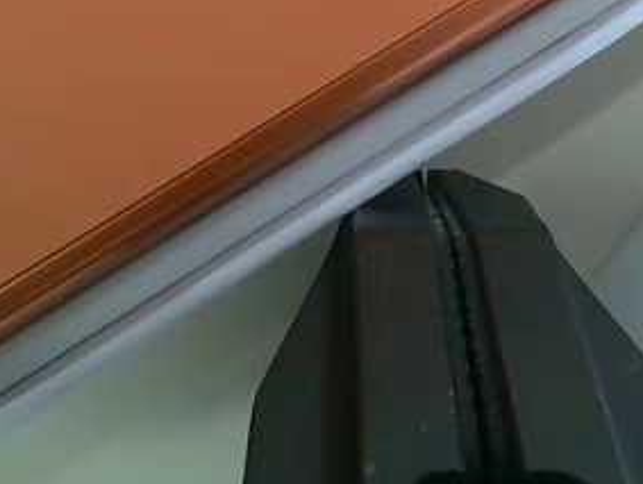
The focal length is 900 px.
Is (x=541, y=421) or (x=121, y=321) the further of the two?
(x=121, y=321)

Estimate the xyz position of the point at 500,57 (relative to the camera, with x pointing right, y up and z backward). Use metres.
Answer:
(0.017, 0.018, -0.085)

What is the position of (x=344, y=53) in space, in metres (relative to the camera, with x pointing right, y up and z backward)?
(0.002, 0.017, -0.081)

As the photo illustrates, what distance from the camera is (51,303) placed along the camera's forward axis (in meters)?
0.081

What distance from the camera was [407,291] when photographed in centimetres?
7.0

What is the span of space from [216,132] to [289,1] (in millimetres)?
14

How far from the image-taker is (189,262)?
8.3cm

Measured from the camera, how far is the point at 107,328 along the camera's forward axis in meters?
0.083

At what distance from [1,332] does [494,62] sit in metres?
0.052

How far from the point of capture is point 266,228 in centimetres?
8.4

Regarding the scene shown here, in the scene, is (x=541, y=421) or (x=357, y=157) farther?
(x=357, y=157)

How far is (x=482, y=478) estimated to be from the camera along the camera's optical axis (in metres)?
0.062

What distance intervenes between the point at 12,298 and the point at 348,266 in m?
0.030

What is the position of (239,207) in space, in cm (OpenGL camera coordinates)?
(-0.7, 0.3, -8.3)

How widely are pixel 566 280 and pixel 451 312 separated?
0.40 inches

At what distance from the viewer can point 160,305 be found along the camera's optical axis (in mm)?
83

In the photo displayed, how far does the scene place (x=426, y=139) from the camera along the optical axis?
0.278ft

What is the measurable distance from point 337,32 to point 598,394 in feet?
0.126

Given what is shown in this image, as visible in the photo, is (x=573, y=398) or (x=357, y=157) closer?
(x=573, y=398)

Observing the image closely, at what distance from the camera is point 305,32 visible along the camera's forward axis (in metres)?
0.080

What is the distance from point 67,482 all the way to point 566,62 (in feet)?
0.218
